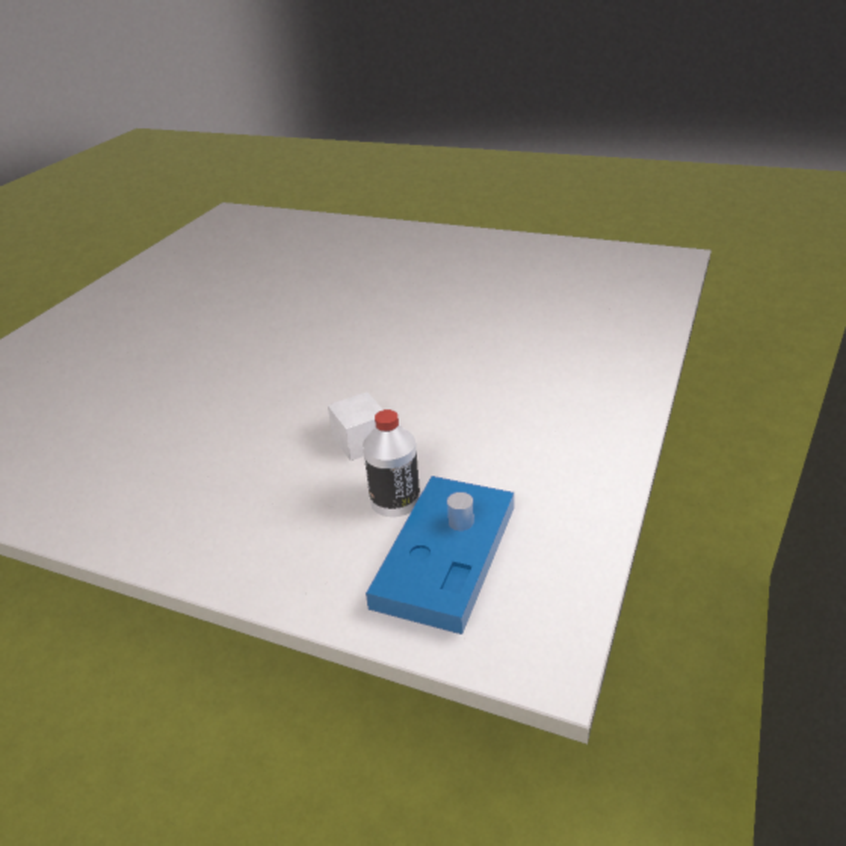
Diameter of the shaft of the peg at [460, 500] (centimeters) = 3cm
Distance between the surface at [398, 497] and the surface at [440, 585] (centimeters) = 16cm
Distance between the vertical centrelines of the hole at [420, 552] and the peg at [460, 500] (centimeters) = 7cm
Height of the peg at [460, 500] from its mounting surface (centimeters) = 4cm
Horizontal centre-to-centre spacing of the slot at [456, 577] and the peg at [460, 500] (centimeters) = 9cm
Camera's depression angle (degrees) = 36 deg
